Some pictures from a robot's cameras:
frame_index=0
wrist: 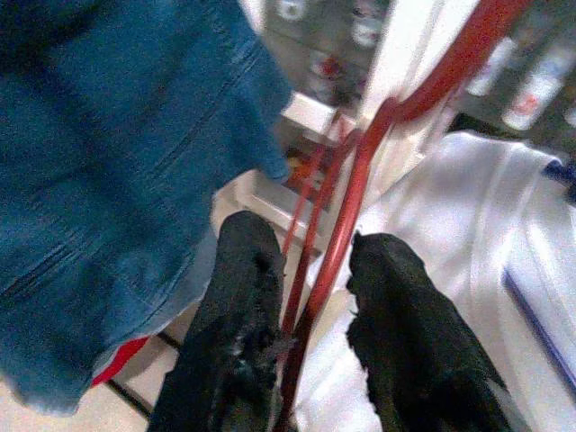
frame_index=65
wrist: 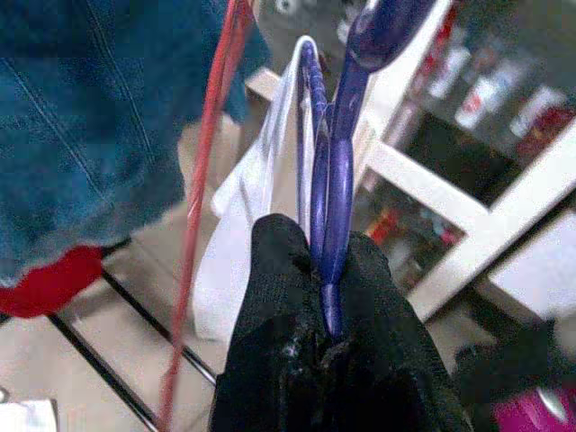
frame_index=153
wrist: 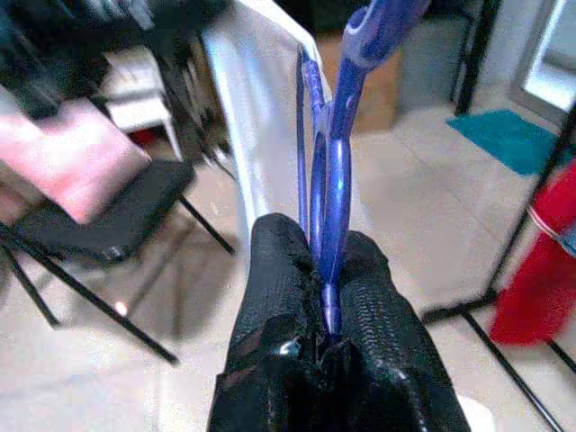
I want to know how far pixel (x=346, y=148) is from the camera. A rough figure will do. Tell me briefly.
Maybe 71 mm.
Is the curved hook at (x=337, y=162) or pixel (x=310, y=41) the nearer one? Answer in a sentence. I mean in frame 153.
That's the curved hook at (x=337, y=162).
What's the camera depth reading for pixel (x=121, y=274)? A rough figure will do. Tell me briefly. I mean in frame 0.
About 317 mm from the camera.
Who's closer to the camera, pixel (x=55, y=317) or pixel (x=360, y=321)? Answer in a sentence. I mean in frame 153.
It's pixel (x=360, y=321).
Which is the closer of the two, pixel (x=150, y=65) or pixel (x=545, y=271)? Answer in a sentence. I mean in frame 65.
Pixel (x=150, y=65) is nearer.
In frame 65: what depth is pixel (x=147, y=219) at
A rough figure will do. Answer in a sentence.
I'd estimate 501 mm.
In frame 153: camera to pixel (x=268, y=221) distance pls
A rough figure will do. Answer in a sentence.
It's roughly 90 mm from the lens.
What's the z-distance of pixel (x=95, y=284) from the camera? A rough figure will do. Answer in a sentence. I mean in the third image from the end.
It's roughly 303 mm from the lens.
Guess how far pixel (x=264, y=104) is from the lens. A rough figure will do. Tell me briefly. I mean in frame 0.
361 mm or so.
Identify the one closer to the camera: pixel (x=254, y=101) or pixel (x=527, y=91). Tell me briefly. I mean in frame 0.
Pixel (x=254, y=101).
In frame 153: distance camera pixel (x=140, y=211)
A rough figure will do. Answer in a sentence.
I'd estimate 860 mm.
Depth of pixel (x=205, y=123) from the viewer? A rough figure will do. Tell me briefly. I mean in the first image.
Around 314 mm.
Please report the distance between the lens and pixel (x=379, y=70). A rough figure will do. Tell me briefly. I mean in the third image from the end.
Estimated at 580 mm.
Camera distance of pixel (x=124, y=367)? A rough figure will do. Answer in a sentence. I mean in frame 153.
Its depth is about 951 mm.
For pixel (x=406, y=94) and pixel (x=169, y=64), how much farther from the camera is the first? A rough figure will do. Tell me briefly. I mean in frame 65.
279 mm, approximately.
